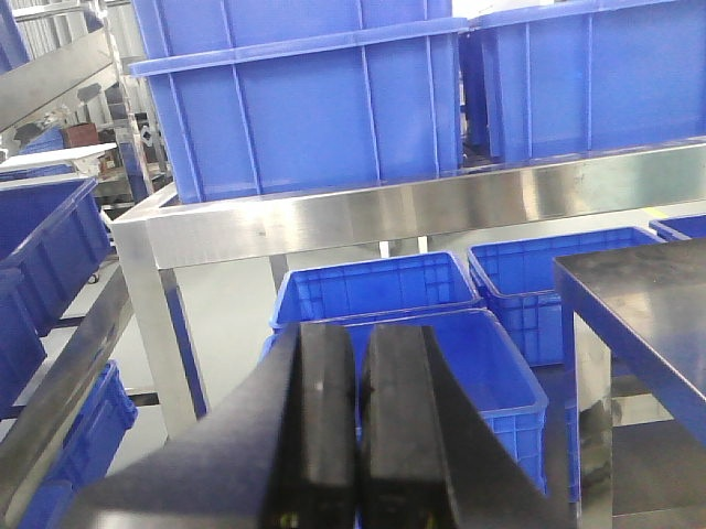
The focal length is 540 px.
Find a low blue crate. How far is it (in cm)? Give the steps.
Position in the image: (420, 283)
Edge pixels: (276, 302), (469, 277)
Size in pixels = sqrt((469 - 276)^2 + (302 - 277)^2) = 195 px
Real size ≈ 44.8 cm
Distance from the camera = focal length * real size / size in pixels = 540 * 44.8 / 195 = 124.1 cm
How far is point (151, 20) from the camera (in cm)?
55.1
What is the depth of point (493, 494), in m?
0.066
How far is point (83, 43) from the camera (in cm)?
99.8
